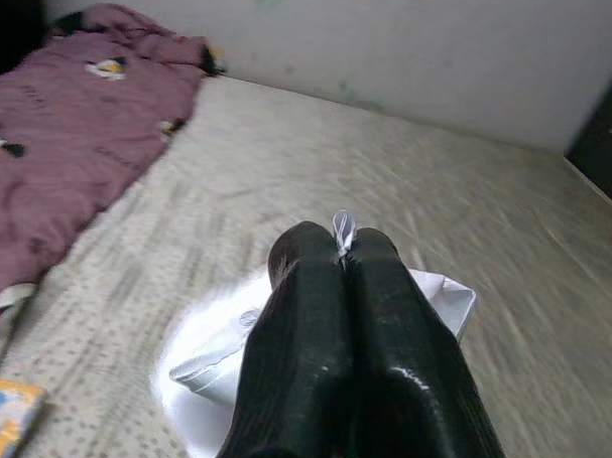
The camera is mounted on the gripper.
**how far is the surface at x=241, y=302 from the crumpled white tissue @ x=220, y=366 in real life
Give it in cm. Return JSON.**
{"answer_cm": 2}

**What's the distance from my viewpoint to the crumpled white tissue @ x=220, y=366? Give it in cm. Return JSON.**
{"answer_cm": 9}

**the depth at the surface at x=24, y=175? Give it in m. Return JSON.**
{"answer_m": 0.68}

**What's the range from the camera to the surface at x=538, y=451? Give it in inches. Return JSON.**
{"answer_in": 20}

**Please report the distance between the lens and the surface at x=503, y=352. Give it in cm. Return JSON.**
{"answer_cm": 64}

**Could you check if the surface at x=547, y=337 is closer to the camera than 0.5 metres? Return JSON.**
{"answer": false}

